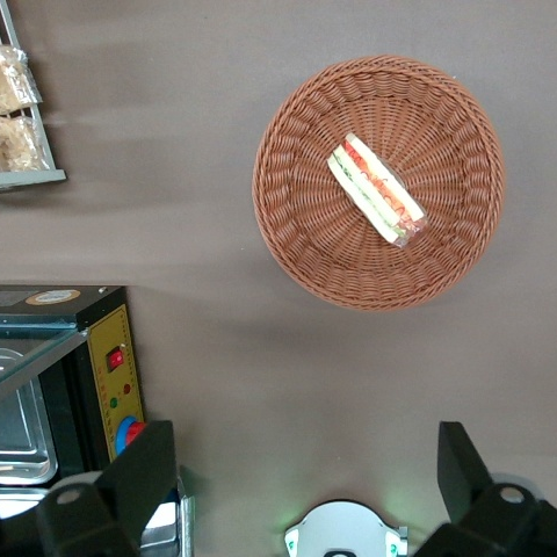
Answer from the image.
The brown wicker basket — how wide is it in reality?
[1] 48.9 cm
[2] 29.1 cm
[2] 29.1 cm

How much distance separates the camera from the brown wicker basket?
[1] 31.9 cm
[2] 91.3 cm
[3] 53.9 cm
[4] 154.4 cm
[3] 53.9 cm

